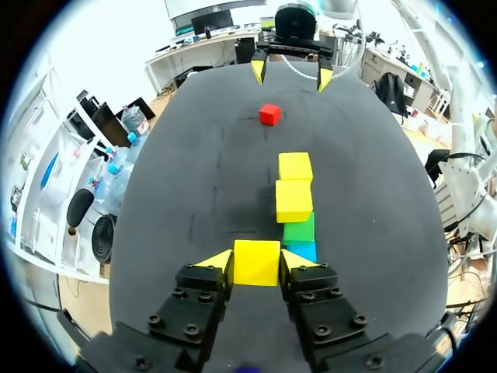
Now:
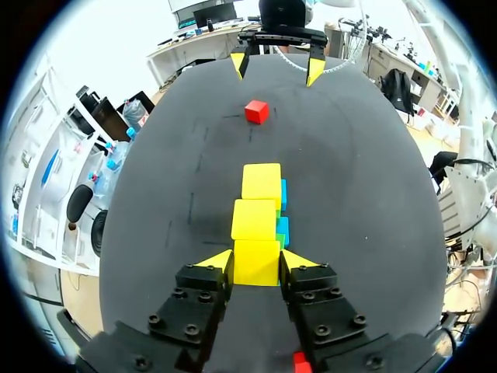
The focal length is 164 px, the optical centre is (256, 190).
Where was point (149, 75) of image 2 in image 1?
[147, 82]
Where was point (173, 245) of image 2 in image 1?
[197, 238]
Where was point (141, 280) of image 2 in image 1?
[161, 276]
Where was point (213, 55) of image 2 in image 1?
[210, 62]
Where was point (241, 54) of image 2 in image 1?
[261, 62]
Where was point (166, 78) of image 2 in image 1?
[164, 85]
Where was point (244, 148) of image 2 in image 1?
[261, 146]
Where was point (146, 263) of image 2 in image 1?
[166, 258]
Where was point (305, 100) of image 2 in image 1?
[310, 105]
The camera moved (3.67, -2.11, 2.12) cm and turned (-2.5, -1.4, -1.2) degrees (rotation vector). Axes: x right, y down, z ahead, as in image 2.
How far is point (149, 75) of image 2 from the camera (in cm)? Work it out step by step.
Same point in image 1: (147, 82)
Lens distortion: too large to triangulate
Depth by eye ≈ 171.4 cm
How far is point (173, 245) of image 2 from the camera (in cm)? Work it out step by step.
Same point in image 1: (197, 238)
Lens distortion: too large to triangulate
Depth by eye ≈ 19.9 cm
